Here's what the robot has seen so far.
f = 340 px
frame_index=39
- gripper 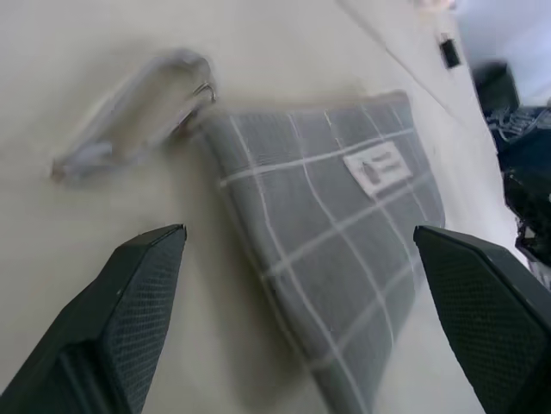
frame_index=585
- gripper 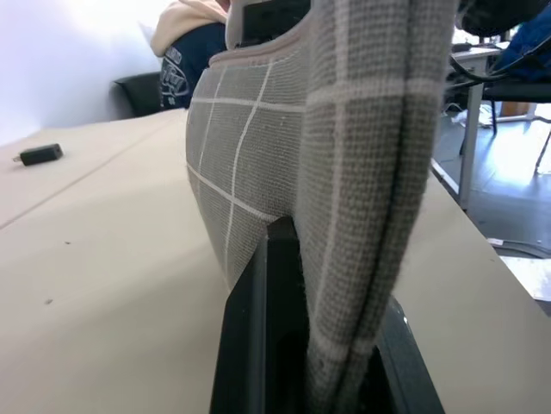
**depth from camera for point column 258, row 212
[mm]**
98mm

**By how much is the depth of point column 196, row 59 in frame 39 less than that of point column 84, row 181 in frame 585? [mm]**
273mm

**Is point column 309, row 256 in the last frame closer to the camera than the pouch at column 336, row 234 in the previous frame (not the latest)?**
yes

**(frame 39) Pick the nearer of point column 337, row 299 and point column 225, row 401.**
point column 225, row 401

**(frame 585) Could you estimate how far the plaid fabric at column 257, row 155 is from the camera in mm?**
98mm

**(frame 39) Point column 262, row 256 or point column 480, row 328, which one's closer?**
point column 480, row 328

